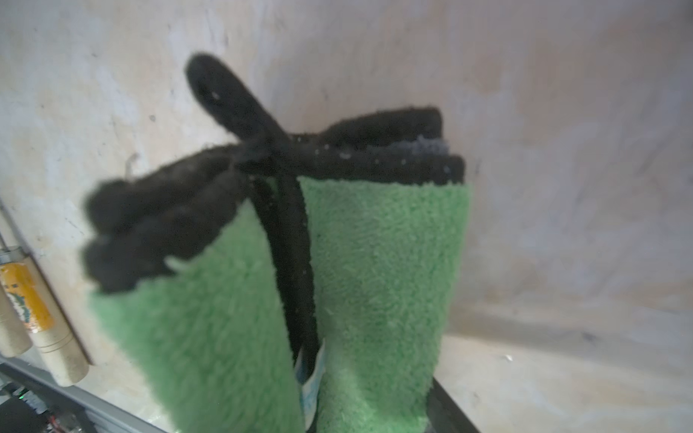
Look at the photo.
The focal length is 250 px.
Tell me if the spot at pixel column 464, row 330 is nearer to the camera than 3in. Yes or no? No
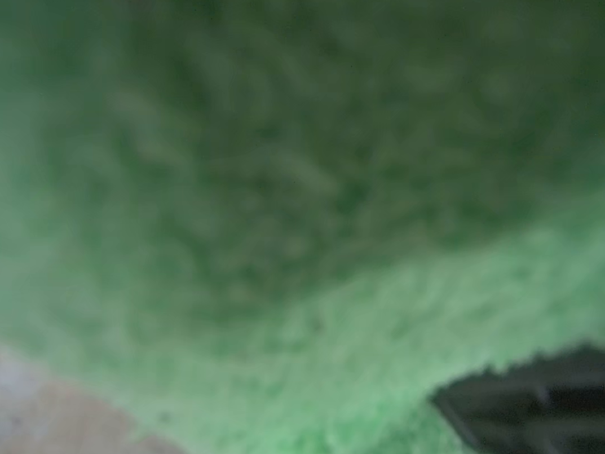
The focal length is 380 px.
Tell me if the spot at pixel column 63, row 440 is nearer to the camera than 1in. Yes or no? No
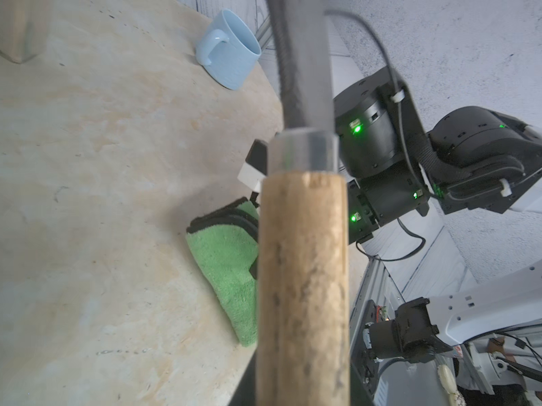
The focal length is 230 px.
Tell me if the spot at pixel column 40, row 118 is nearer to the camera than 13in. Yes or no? Yes
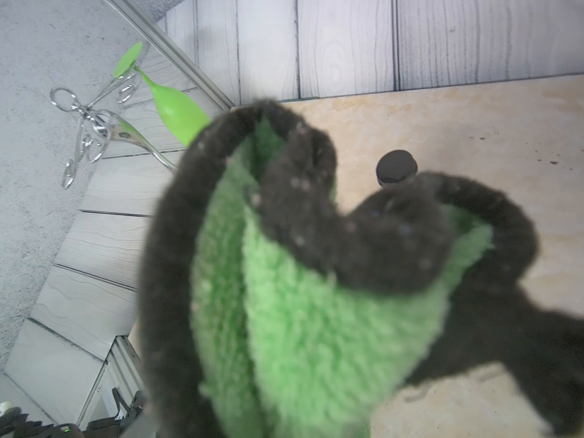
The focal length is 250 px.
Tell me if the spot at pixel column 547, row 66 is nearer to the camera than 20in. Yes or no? Yes
